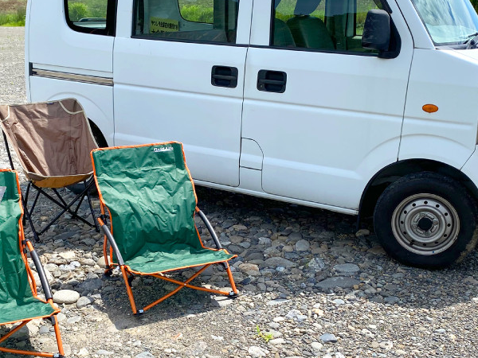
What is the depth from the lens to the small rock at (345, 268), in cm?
500.4
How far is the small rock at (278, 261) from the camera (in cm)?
513.3
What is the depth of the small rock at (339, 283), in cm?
477.3
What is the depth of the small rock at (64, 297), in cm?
458.2
